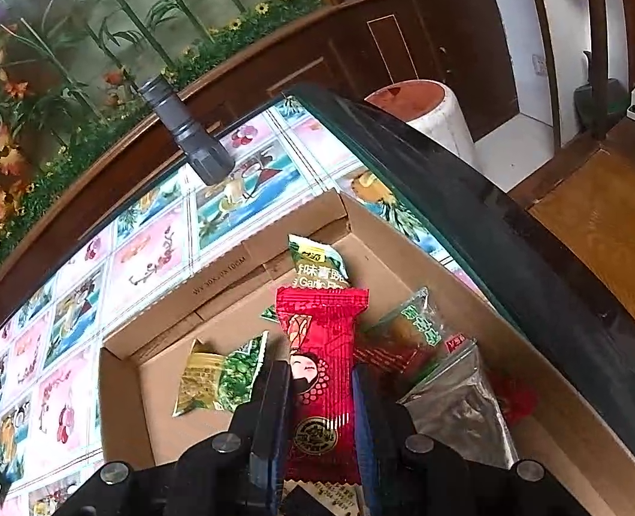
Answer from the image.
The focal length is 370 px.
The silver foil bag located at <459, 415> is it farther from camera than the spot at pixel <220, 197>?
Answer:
no
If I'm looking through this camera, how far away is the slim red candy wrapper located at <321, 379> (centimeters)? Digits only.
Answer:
11.3
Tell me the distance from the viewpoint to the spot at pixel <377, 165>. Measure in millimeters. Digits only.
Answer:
317
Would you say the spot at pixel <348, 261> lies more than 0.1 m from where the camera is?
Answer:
yes
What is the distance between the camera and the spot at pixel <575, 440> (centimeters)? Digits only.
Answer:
11.1
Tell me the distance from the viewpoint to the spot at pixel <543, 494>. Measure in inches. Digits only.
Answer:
2.1
